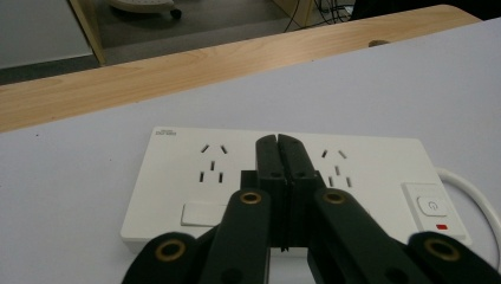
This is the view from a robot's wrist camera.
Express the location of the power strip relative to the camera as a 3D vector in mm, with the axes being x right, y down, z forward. (93, 19, 185)
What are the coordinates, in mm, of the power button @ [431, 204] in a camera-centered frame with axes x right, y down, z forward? (119, 41, 168)
